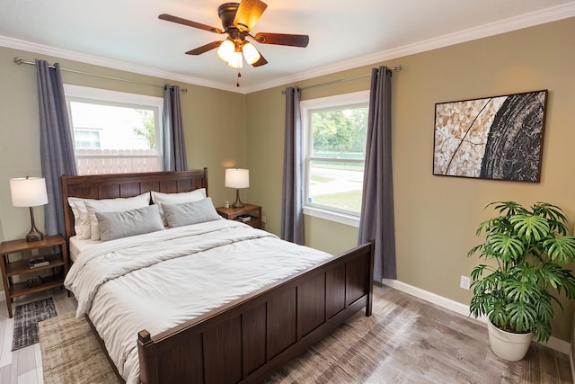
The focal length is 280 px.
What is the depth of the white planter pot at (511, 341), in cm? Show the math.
Opposite edges: (487, 328), (531, 340)
True size ≈ 34.2 cm
Apparent size = √((531 − 487)² + (340 − 328)²) = 46 px
Distance from the camera = focal length × true size ÷ apparent size = 280 × 34.2 ÷ 46 = 208.2 cm
